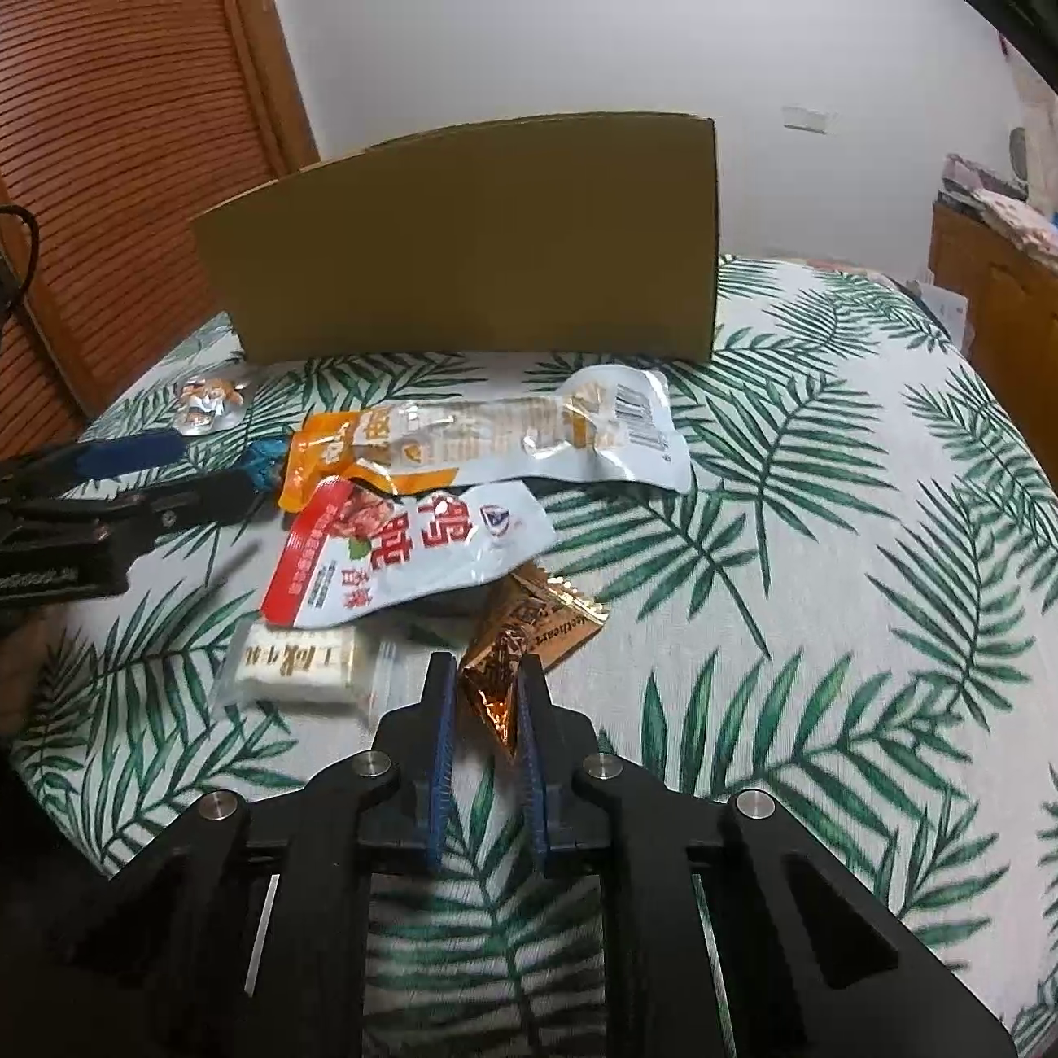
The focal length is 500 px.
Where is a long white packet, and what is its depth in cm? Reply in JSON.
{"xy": [361, 553], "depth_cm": 16.0}
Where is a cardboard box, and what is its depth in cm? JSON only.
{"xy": [569, 233], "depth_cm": 19.5}
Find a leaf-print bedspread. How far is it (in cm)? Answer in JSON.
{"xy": [867, 626], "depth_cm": 11.9}
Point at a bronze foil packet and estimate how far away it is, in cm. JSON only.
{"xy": [537, 611], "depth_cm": 13.5}
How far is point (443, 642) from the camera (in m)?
0.15
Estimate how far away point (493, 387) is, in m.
0.24
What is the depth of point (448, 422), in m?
0.20
